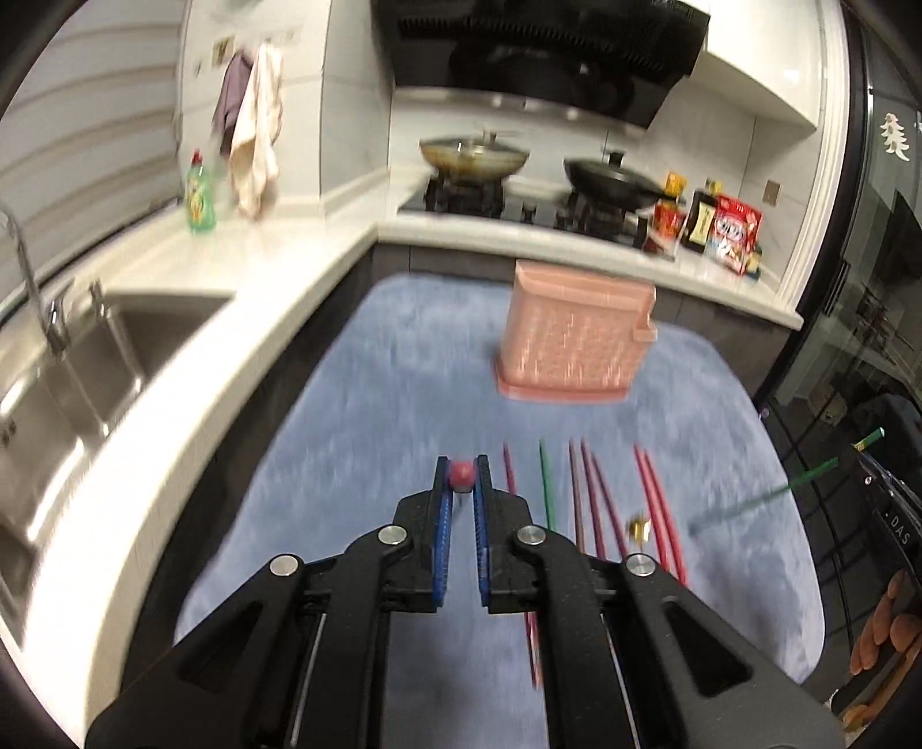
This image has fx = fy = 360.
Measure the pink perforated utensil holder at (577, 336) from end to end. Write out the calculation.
Real span ≈ 16.2 cm
Edge pixels: (566, 402), (590, 273)
Apparent span = √((590 - 566)² + (402 - 273)²) = 131 px
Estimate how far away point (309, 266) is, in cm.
52.8
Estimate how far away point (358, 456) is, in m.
0.335
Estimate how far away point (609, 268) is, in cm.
75.7
